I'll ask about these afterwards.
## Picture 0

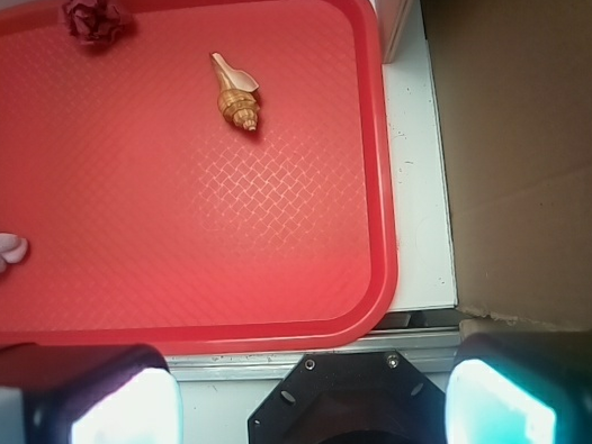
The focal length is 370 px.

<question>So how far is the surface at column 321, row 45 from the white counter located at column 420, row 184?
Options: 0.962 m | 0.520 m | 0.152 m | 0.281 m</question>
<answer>0.152 m</answer>
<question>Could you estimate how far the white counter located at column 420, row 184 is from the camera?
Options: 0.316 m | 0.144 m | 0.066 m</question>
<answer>0.316 m</answer>
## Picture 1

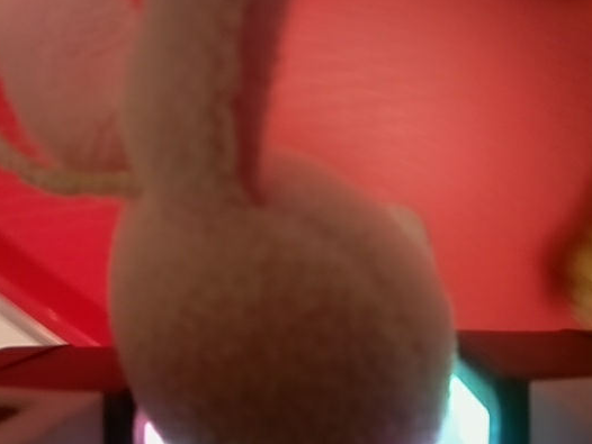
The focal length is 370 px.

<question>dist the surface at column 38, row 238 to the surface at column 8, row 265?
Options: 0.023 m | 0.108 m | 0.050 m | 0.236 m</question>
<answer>0.023 m</answer>
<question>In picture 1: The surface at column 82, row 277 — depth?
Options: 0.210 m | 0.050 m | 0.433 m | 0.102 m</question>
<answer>0.210 m</answer>
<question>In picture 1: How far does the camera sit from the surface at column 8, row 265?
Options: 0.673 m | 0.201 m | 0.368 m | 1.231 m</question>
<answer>0.201 m</answer>
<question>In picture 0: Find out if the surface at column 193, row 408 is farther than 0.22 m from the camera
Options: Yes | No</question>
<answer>Yes</answer>
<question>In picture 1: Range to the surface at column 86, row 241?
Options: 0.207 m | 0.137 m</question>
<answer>0.207 m</answer>
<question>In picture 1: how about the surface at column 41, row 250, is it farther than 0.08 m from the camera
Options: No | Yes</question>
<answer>Yes</answer>
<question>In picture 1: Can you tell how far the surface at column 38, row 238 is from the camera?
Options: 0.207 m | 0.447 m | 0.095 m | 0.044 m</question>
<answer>0.207 m</answer>
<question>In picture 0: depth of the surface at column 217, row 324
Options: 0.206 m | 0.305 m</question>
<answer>0.305 m</answer>
